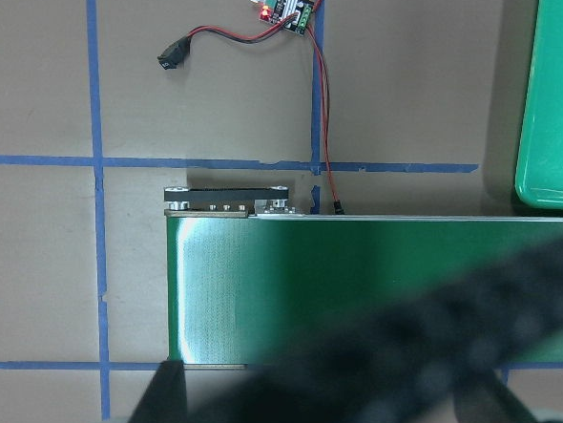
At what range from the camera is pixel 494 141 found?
1.632 feet

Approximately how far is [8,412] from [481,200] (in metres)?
0.61

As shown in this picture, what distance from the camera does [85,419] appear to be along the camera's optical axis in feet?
1.74

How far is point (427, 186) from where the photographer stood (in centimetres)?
50.3

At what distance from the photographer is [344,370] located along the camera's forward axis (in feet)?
0.57

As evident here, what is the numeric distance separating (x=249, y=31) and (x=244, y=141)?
0.12m

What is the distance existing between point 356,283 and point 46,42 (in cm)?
41.0

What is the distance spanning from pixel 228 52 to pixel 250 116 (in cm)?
7.1

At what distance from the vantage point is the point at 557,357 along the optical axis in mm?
457

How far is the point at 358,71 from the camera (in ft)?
1.58

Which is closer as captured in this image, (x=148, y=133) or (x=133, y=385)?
(x=148, y=133)

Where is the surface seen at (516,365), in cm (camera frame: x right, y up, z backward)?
(28.5, -18.6, -53.6)

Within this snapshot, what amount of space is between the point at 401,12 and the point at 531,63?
14.9cm

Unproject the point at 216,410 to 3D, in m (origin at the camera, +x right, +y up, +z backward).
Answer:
(-0.022, -0.066, -0.147)

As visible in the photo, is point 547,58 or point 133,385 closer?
point 547,58

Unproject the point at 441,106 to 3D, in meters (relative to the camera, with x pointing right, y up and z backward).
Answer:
(0.177, 0.116, -0.490)

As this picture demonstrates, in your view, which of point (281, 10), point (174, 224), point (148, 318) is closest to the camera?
point (174, 224)

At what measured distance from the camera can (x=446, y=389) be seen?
0.730 ft

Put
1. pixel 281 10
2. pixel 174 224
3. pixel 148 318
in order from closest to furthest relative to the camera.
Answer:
1. pixel 174 224
2. pixel 281 10
3. pixel 148 318

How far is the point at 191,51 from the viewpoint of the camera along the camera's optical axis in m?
0.47

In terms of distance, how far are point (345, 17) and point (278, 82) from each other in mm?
100

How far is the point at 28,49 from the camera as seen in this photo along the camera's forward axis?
18.40 inches
